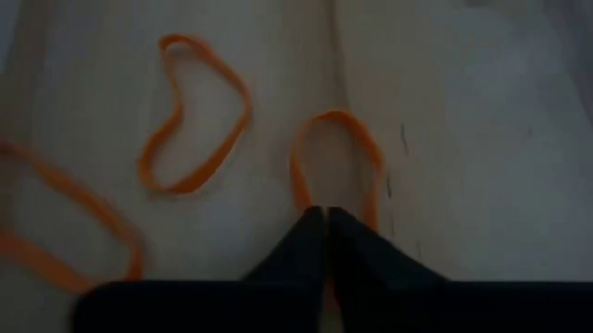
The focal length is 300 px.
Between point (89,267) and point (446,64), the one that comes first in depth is point (89,267).
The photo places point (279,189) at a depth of 10.5cm.
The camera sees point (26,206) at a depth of 9.8cm.
